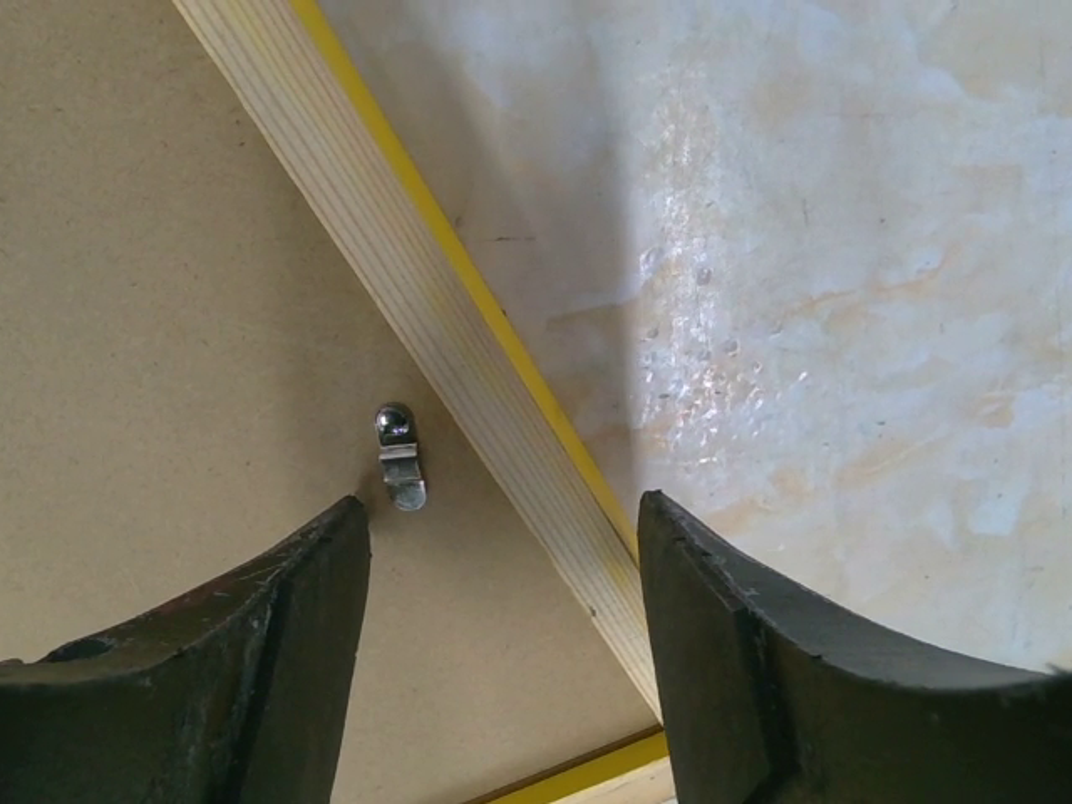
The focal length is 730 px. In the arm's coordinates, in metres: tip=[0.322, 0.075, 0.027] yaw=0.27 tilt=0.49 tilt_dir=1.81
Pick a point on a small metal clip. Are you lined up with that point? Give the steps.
Small metal clip: pixel (396, 431)
Going straight down, the gripper lands at: (504, 506)
Offset right in the image ≈ -0.022 m
Offset up in the image ≈ 0.014 m
Image right, in the arm's axes = (cos(yaw), sin(yaw)) = (cos(0.27), sin(0.27)) = (0.964, 0.267)
Image up, in the arm's axes = (-sin(yaw), cos(yaw)) = (-0.267, 0.964)
Move = offset right · image right + offset up · image up = -0.022 · (0.964, 0.267) + 0.014 · (-0.267, 0.964) = (-0.025, 0.008) m
Goal = tip + move = (0.322, 0.075) + (-0.025, 0.008) = (0.297, 0.083) m
Distance to move = √((-0.025)² + 0.008²) = 0.026 m
Lined up (within 0.02 m)? 0.026 ≥ 0.02, so no
